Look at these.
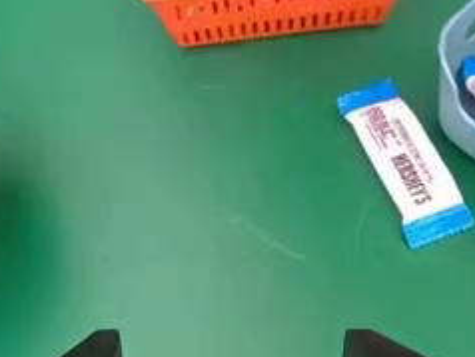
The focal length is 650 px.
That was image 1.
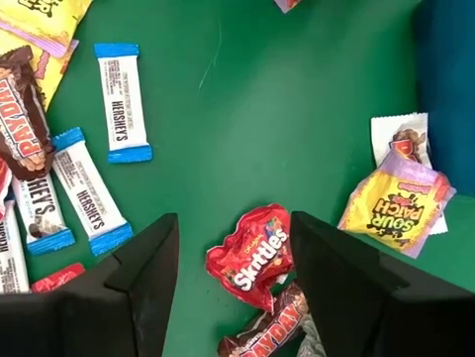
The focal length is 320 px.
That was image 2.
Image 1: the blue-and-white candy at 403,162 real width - 3 centimetres.
